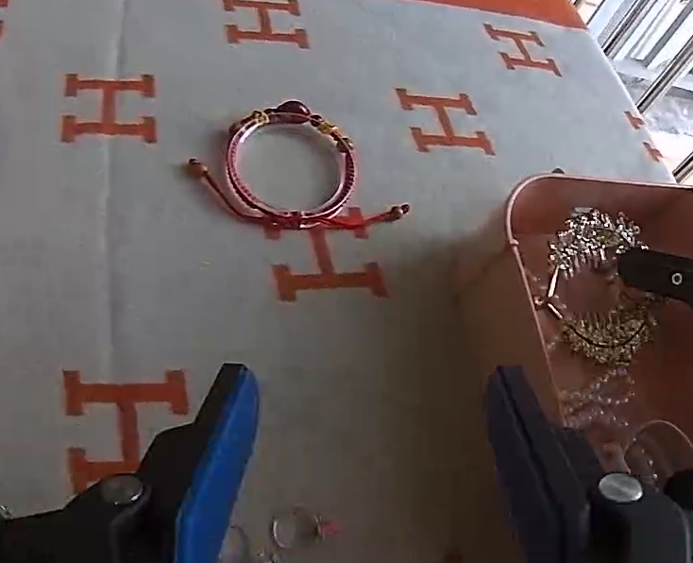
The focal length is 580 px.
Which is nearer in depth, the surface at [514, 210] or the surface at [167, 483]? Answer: The closer one is the surface at [167, 483].
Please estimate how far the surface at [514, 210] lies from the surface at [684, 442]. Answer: Around 133 millimeters, point to point.
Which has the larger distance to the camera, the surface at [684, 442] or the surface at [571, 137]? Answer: The surface at [571, 137] is the farther one.
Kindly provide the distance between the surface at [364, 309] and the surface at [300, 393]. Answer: 46 millimeters
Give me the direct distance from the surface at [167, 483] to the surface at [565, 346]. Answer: I get 206 millimeters.
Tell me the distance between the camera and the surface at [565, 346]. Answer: Somewhere near 247 millimeters.
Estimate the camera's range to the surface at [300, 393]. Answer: 215 millimeters from the camera.
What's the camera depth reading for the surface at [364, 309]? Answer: About 238 millimeters.
